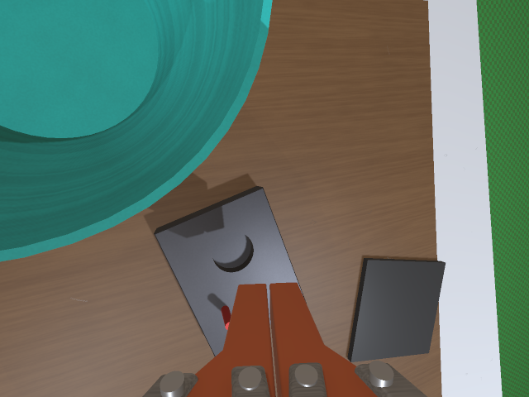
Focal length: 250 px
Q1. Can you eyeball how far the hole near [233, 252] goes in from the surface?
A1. 0.6 cm.

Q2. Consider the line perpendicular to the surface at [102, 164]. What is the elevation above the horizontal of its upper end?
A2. 32 deg.

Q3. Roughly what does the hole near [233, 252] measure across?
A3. 2.1 cm.

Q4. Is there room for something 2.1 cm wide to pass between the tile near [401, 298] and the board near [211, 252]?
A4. Yes.

